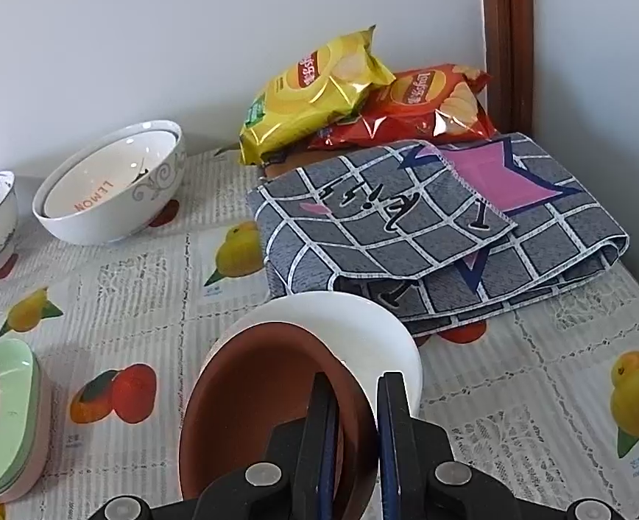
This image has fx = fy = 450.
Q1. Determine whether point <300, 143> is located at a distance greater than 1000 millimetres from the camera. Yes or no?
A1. No.

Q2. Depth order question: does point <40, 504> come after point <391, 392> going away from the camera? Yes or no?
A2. Yes.

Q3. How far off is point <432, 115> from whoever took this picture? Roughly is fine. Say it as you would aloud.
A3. Four hundred seventeen millimetres.

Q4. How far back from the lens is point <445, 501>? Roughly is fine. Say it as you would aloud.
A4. Sixty-nine millimetres.

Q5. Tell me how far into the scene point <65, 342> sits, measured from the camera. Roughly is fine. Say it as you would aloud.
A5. Three hundred seventy millimetres.

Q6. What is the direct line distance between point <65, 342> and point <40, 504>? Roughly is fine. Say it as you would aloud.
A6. One hundred fifty-seven millimetres.

